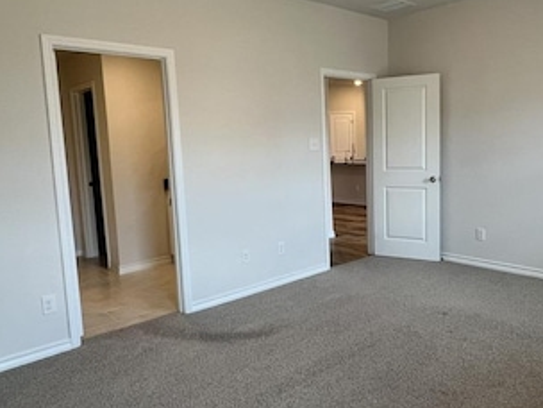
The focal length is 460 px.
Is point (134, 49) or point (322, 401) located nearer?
point (322, 401)

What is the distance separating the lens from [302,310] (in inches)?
145

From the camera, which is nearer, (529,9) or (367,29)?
(529,9)

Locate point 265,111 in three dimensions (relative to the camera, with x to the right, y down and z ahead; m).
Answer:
(-0.02, -0.84, 4.18)

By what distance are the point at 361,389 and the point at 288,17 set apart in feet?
10.8

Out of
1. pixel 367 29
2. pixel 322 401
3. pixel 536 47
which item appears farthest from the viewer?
pixel 367 29

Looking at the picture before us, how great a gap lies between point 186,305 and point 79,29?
2155mm

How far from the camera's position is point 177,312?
389 centimetres

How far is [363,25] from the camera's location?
4853 millimetres

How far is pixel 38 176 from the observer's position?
316cm

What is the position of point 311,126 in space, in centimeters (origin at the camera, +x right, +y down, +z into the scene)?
(44, -77, 450)

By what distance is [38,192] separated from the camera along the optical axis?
317cm

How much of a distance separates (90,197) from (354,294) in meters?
3.54

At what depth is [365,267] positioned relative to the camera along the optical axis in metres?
4.73

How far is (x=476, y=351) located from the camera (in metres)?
2.76

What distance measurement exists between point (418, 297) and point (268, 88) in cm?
228

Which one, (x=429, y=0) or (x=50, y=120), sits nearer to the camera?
(x=50, y=120)

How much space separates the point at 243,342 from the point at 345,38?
127 inches

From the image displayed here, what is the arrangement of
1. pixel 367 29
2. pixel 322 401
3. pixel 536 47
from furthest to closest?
pixel 367 29 → pixel 536 47 → pixel 322 401

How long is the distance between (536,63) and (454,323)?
2461mm

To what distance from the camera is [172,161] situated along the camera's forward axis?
374cm

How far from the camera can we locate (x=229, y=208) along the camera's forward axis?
404 centimetres

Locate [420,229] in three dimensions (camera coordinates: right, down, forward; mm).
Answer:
(1670, 283, 4819)
